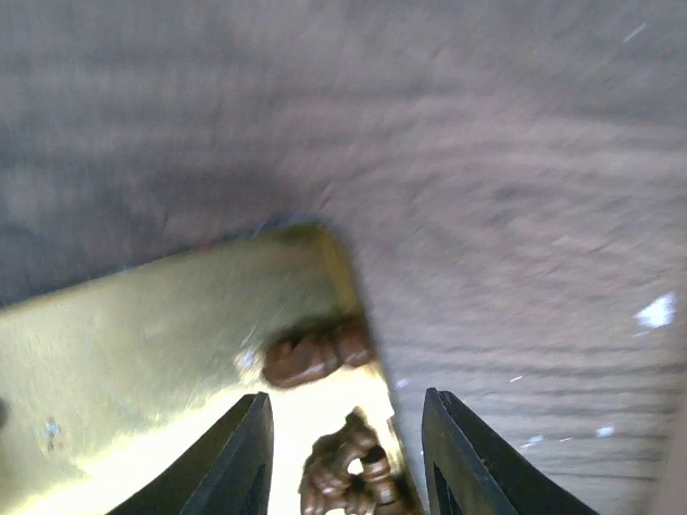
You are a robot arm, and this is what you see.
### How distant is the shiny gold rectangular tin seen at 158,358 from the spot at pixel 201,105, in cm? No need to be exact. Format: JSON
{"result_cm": 10}

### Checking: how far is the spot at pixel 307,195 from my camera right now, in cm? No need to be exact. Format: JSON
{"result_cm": 17}

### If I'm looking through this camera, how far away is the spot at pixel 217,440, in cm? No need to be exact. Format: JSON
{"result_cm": 7}

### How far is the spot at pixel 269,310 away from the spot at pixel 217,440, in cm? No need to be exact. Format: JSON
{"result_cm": 10}

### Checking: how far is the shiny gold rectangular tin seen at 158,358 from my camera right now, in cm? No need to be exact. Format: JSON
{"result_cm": 16}

